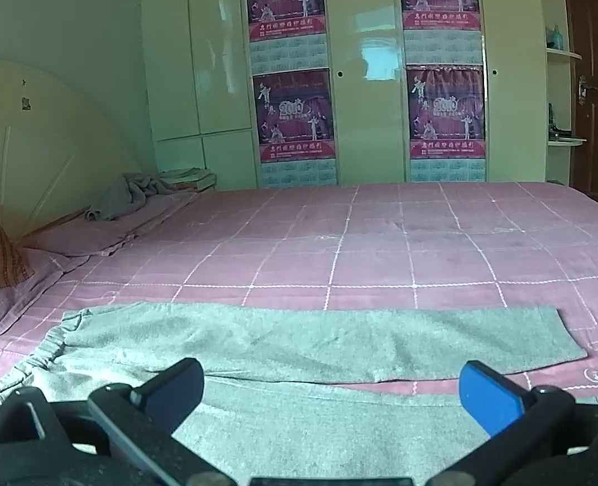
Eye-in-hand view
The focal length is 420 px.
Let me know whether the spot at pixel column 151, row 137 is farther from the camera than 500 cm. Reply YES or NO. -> NO
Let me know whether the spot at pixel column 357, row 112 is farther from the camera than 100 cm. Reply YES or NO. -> YES
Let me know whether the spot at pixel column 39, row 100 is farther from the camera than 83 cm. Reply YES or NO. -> YES
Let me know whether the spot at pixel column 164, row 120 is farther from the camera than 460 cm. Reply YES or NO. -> NO
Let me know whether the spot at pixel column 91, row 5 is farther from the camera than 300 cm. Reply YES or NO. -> NO
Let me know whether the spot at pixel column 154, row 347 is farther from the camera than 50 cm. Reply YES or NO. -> YES
